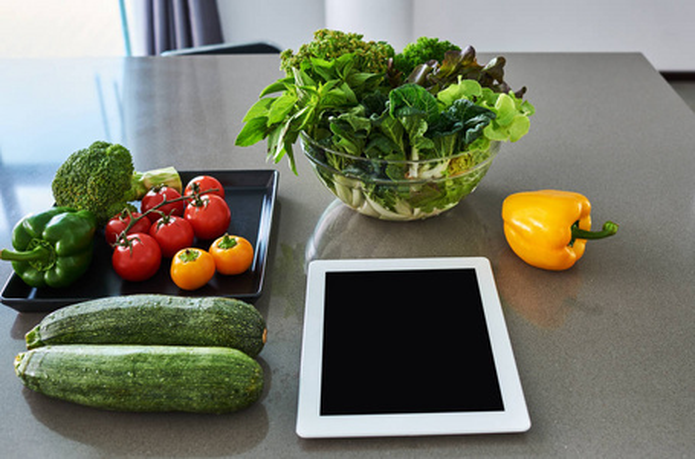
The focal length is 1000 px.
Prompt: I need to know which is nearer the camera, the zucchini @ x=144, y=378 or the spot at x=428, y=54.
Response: The zucchini @ x=144, y=378.

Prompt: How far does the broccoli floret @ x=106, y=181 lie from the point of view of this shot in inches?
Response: 42.0 in.

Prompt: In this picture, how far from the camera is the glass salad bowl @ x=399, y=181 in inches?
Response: 40.3 in.

